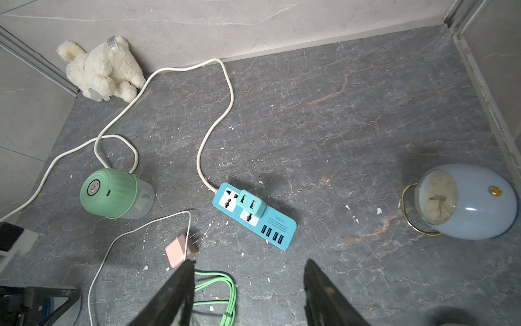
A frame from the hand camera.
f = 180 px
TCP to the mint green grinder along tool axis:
21 cm
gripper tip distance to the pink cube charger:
30 cm
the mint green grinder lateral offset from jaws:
Left 25 cm
